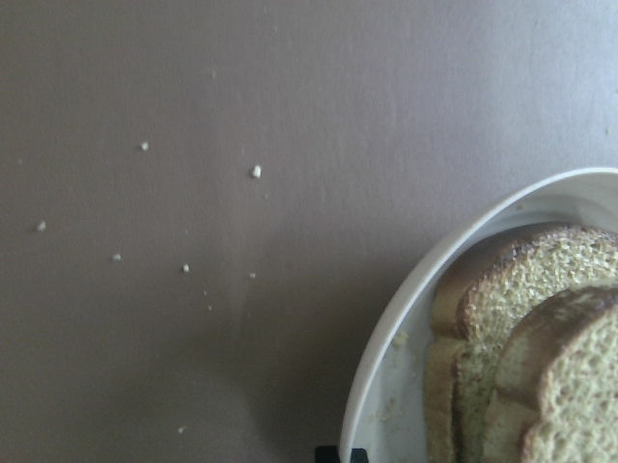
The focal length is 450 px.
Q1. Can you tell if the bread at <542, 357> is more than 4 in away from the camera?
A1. yes

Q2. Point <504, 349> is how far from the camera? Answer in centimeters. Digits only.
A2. 15.3

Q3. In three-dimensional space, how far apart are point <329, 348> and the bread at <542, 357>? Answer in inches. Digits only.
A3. 2.9

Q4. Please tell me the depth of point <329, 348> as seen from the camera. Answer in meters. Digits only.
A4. 0.176

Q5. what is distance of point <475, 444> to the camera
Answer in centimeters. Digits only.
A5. 15.4

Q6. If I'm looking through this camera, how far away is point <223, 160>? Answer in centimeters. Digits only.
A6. 15.6

